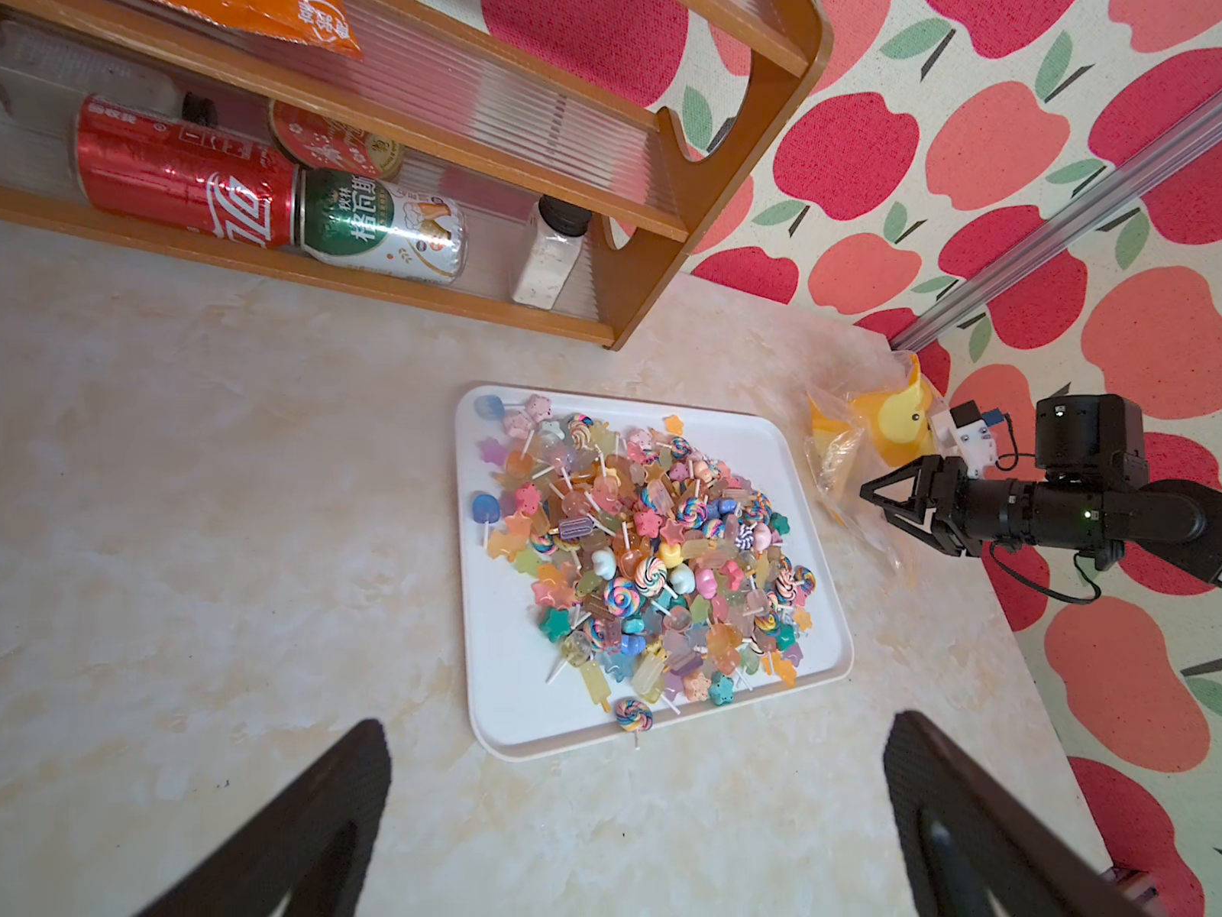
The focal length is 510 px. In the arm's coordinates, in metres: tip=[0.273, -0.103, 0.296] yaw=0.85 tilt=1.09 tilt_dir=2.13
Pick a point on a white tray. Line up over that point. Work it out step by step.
White tray: pixel (509, 700)
Going straight down, the gripper lands at: (405, 773)
Gap right in the image ≈ 0.059 m
Gap up in the image ≈ 0.041 m
Image right, in the arm's axes = (cos(yaw), sin(yaw)) = (cos(0.85), sin(0.85)) = (0.660, 0.751)
Image up, in the arm's axes = (-sin(yaw), cos(yaw)) = (-0.751, 0.660)
Move = gap right × image right + gap up × image up = 0.059 × (0.660, 0.751) + 0.041 × (-0.751, 0.660) = (0.008, 0.071) m
Target = tip + move = (0.273, -0.103) + (0.008, 0.071) = (0.281, -0.032) m
Length of the move = √(0.008² + 0.071²) = 0.071 m
Lined up to begin with (within 0.02 m)? 0.071 ≥ 0.02, so no
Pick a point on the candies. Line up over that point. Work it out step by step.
Candies: pixel (644, 547)
Going straight down, the gripper lands at: (405, 773)
Gap right in the image ≈ 0.142 m
Gap up in the image ≈ 0.145 m
Image right, in the arm's axes = (cos(yaw), sin(yaw)) = (cos(0.85), sin(0.85)) = (0.660, 0.751)
Image up, in the arm's axes = (-sin(yaw), cos(yaw)) = (-0.751, 0.660)
Move = gap right × image right + gap up × image up = 0.142 × (0.660, 0.751) + 0.145 × (-0.751, 0.660) = (-0.015, 0.202) m
Target = tip + move = (0.273, -0.103) + (-0.015, 0.202) = (0.258, 0.099) m
Length of the move = √((-0.015)² + 0.202²) = 0.203 m
Lined up to begin with (within 0.02 m)? 0.203 ≥ 0.02, so no
